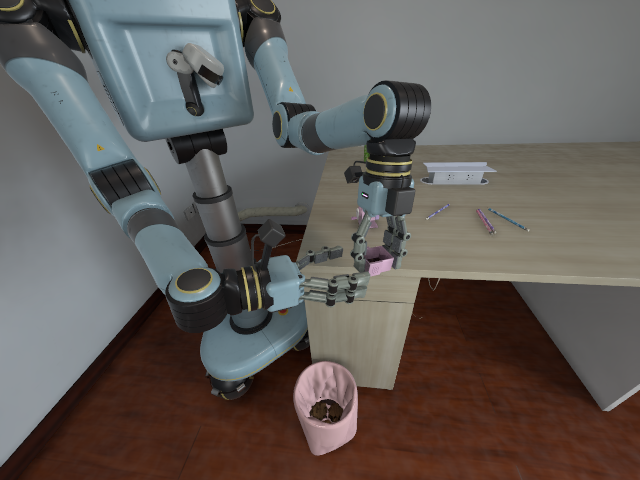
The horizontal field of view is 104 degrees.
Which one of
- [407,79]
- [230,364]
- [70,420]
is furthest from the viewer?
[407,79]

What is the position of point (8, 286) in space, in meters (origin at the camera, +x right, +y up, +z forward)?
(-1.119, -0.167, 0.902)

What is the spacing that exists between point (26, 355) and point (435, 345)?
1.748 meters

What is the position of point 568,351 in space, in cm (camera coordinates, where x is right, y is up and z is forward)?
(117.5, -52.7, 118.7)

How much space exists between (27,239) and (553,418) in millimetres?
2171

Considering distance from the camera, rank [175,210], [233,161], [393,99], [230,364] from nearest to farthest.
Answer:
[393,99] → [230,364] → [175,210] → [233,161]

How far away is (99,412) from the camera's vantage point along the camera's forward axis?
1.105 meters

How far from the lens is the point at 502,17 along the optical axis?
129.0cm

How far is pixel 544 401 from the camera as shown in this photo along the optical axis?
3.476 ft

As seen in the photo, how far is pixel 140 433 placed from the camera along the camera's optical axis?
3.389 feet

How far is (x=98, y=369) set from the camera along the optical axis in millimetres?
1224

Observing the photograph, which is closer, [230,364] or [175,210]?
[230,364]

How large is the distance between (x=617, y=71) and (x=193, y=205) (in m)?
2.722

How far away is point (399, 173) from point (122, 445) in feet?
4.724

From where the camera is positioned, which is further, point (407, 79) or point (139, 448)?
point (407, 79)

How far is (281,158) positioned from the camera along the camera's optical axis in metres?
1.846

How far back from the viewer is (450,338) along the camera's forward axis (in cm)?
131.7

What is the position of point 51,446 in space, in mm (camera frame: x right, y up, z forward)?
(-1081, -831, 1011)

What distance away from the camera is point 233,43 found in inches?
23.35

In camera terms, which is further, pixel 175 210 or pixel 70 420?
pixel 175 210

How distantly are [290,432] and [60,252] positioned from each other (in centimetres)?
121.7

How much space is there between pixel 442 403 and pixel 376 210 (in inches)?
44.16

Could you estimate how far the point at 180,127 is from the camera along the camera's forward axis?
60.1cm
